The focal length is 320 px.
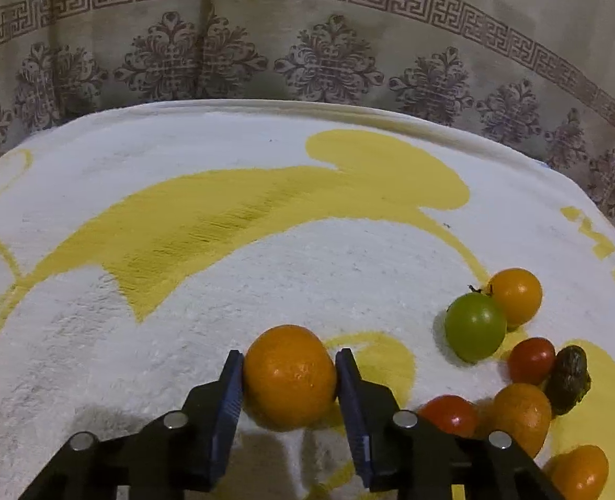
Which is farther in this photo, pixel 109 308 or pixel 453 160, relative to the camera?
pixel 453 160

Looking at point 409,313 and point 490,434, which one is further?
point 409,313

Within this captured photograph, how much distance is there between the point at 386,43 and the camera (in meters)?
0.339

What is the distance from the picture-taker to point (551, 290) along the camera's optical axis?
0.646ft

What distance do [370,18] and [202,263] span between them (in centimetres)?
35.6

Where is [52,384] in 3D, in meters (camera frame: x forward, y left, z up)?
(0.097, 0.109, -0.055)

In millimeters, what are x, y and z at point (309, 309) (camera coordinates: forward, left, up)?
(156, -1, -29)

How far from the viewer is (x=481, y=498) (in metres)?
0.050

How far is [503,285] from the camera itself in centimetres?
15.8

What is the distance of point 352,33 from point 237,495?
43.9 cm

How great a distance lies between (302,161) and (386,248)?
102mm

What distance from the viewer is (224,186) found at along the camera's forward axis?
203 millimetres

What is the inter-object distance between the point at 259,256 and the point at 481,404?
0.142 m

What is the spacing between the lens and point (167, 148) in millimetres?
232

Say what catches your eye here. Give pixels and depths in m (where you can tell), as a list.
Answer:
- green tomato (474, 327): 0.137 m
- patterned curtain (240, 52): 0.319 m
- dark fruit (569, 379)
- orange (290, 376): 0.099 m

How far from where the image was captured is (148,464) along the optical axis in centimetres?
5.4

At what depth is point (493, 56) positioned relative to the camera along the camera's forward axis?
13.53 inches

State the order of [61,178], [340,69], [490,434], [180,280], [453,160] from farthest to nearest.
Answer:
[340,69]
[453,160]
[61,178]
[180,280]
[490,434]
